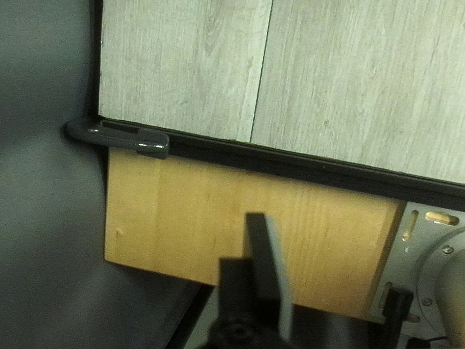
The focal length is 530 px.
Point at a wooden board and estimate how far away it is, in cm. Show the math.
Location: (180, 200)
Opposite edges: (107, 200), (383, 260)
Apparent span = sqrt((383 - 107)^2 + (260 - 200)^2) = 282 px
True span: about 28.9 cm
Distance from the camera = focal length * true span / apparent span = 530 * 28.9 / 282 = 54.3 cm
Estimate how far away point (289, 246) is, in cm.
53.1
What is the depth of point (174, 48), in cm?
49.0
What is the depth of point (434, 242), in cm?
49.3
